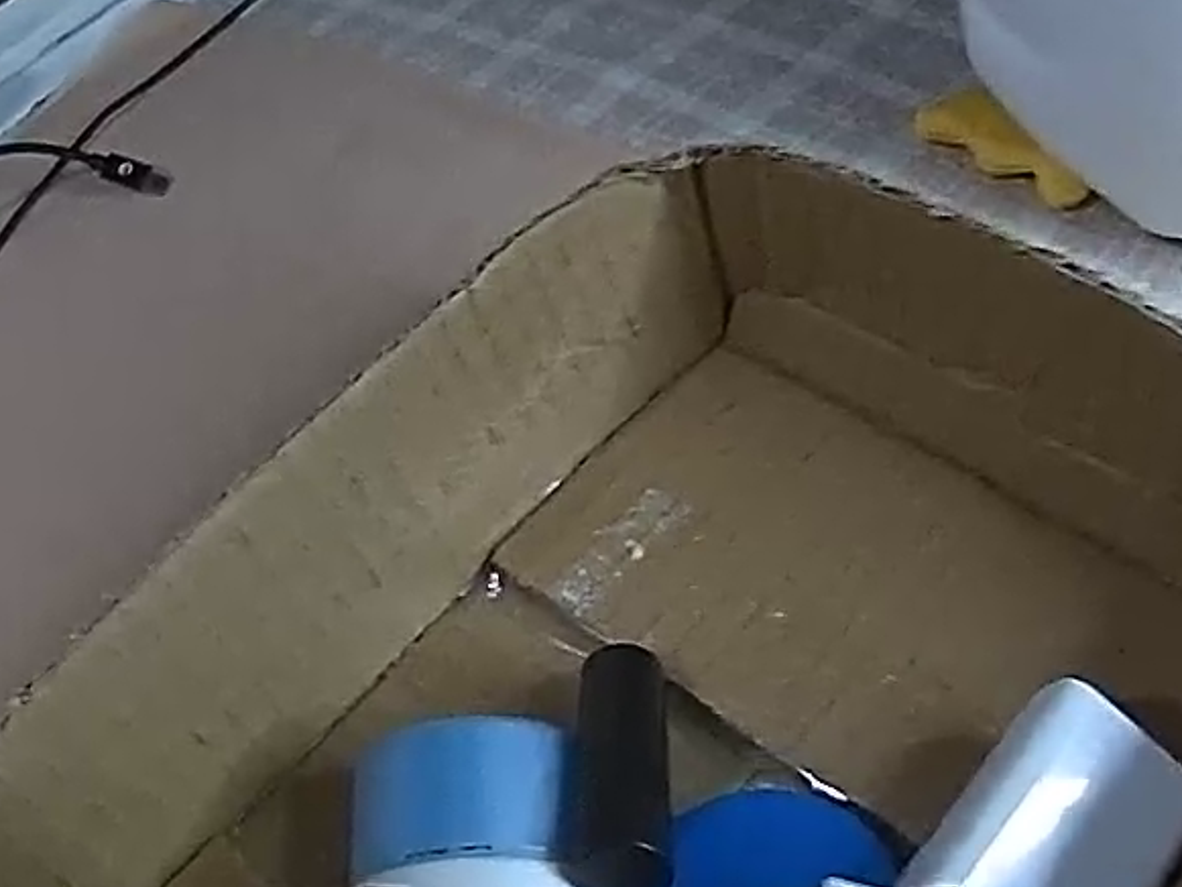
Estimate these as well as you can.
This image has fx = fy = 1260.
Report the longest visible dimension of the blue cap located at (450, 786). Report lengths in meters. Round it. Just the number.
0.04
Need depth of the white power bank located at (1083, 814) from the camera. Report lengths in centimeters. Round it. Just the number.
19
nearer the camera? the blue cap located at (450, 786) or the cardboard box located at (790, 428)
blue cap
